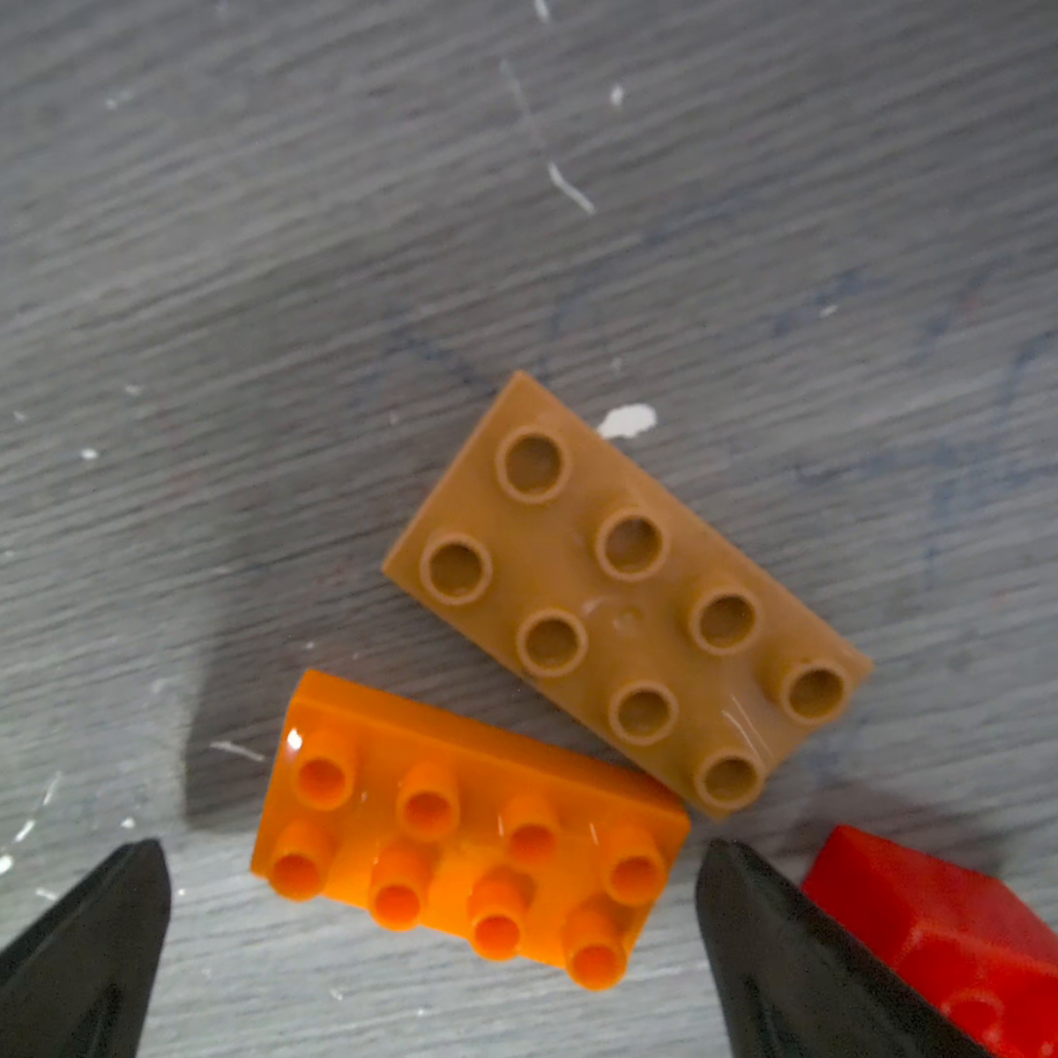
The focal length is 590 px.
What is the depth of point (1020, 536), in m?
0.083
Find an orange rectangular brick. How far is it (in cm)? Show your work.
Location: (495, 839)
Opposite edges: (271, 775), (659, 894)
Apparent size = sqrt((659 - 271)**2 + (894 - 775)**2) = 406 px
True size ~ 5.9 cm
Distance from the camera = focal length * true size / apparent size = 590 * 5.9 / 406 = 8.6 cm
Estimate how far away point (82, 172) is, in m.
0.077
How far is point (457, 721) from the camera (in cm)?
9.3
